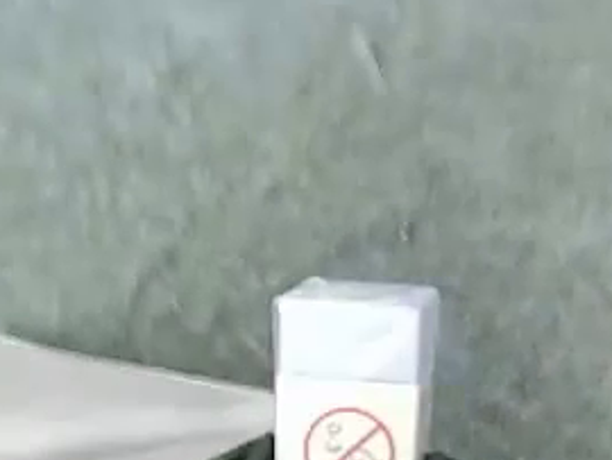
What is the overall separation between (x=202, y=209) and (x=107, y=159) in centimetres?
4.8

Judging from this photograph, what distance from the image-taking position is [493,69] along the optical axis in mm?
364

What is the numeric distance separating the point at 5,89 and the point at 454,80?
0.17 meters

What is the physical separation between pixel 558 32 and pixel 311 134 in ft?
0.32

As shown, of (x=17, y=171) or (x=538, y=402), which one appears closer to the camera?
(x=538, y=402)

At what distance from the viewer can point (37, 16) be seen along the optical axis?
43.1cm

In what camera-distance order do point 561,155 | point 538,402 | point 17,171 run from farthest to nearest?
1. point 17,171
2. point 561,155
3. point 538,402

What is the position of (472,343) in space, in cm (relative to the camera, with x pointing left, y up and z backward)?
(-5.1, -3.5, -30.8)

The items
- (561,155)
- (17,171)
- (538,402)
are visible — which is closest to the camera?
(538,402)

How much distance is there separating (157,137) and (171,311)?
0.08 meters

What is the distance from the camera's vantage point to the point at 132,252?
1.166 feet

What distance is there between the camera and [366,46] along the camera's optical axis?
38.3 cm

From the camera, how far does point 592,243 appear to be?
318 mm

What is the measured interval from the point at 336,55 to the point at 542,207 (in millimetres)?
102

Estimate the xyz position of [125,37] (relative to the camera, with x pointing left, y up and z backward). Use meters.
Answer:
(0.069, 0.074, -0.414)

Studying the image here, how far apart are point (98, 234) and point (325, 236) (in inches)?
3.23

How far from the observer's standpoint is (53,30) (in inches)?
16.75

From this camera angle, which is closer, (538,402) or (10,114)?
(538,402)

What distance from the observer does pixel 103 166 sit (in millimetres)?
383

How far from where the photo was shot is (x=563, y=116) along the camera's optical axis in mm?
347

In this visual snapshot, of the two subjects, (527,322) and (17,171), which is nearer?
(527,322)

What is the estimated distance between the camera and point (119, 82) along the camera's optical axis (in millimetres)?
402

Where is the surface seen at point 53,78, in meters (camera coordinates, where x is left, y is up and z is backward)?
(0.096, 0.058, -0.413)
